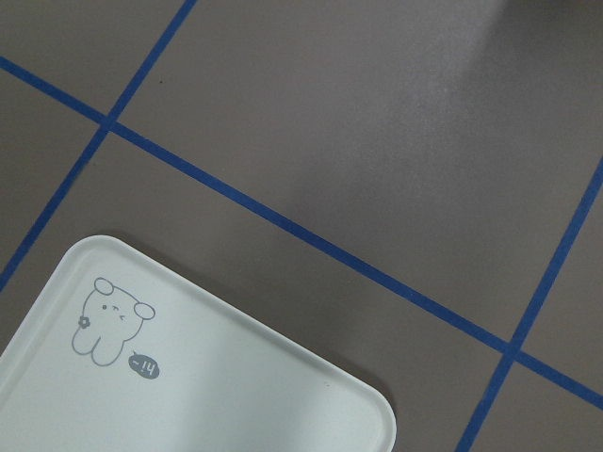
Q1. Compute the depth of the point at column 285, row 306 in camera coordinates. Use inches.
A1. Its depth is about 14.5 inches.

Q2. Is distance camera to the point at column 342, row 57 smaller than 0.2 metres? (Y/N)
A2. N

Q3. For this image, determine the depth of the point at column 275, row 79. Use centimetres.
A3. 39.6 centimetres.

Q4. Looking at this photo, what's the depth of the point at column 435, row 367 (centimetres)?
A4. Close to 35.8 centimetres.

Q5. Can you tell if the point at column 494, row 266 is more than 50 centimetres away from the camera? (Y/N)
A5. N

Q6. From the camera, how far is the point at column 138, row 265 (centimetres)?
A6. Maybe 37.3 centimetres.

